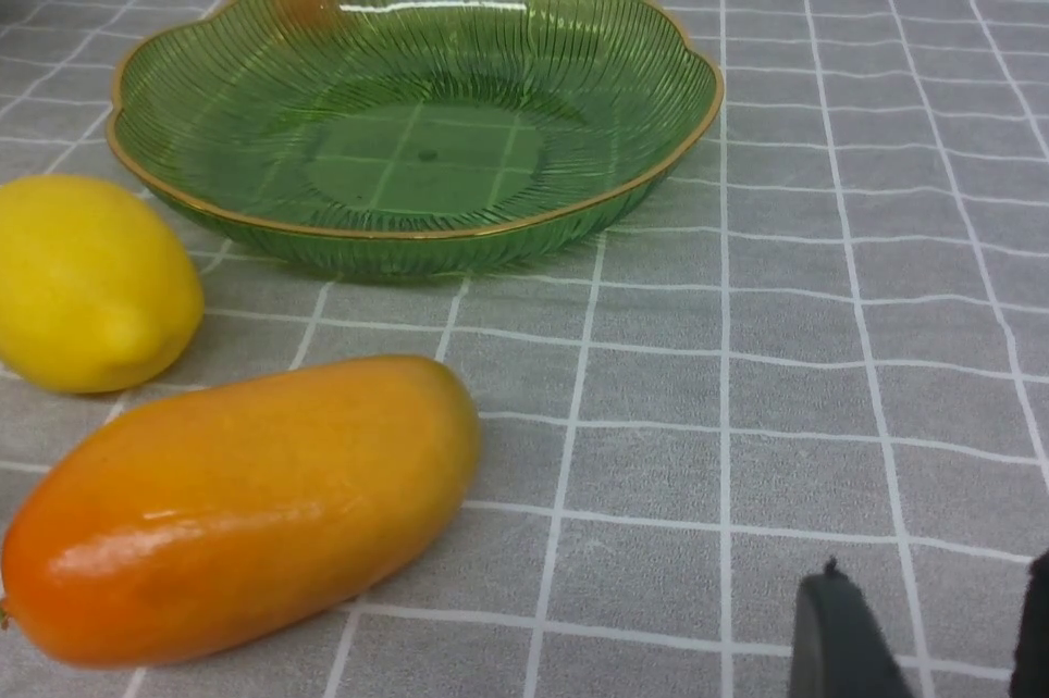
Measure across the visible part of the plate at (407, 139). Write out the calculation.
Actual span ≈ 21.8 cm
Edges: (109, 140), (698, 140)
Span in the image = 698 − 109 = 589 px
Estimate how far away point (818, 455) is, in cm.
30.4
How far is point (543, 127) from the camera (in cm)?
45.3
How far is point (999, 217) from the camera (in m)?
0.404
